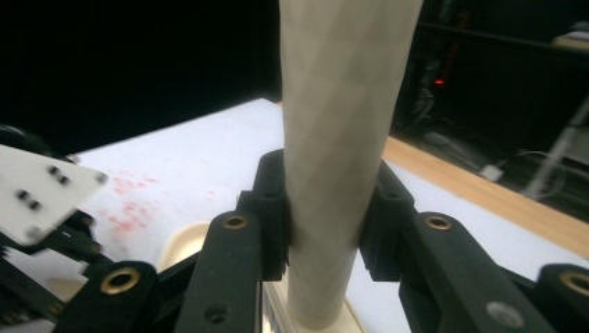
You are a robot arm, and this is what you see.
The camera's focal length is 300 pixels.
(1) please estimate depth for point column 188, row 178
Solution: Around 388 mm.
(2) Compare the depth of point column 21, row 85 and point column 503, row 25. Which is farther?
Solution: My answer is point column 503, row 25.
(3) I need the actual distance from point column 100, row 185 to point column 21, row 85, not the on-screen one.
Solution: About 952 mm, straight-line.
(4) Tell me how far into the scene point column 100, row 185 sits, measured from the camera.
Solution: Estimated at 189 mm.
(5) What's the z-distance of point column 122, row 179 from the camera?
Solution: 383 mm from the camera.
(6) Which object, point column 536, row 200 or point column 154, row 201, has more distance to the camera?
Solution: Probably point column 536, row 200.
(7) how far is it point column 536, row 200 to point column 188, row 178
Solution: 1613 mm or so.
